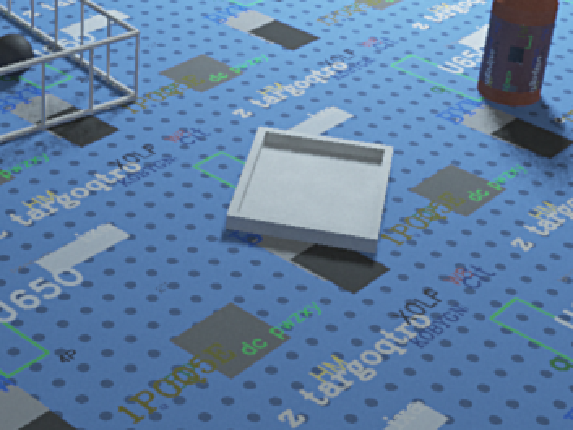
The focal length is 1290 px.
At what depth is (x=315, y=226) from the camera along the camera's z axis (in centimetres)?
105.0

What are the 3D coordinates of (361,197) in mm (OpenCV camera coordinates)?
(64, -15, 1115)

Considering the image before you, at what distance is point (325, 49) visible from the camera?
53.79 inches

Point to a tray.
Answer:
(312, 189)

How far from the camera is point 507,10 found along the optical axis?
1246mm

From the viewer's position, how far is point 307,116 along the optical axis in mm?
1237

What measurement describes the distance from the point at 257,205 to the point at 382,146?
148 millimetres

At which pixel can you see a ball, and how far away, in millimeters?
[12,52], 1223 millimeters

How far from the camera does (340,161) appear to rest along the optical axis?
3.816 feet

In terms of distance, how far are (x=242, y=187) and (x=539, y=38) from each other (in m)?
0.36

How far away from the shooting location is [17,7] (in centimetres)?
139.2

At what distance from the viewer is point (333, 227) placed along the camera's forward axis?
3.446 ft

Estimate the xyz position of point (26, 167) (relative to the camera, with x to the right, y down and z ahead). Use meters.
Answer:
(-0.225, -0.041, 1.111)

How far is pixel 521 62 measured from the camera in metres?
1.27
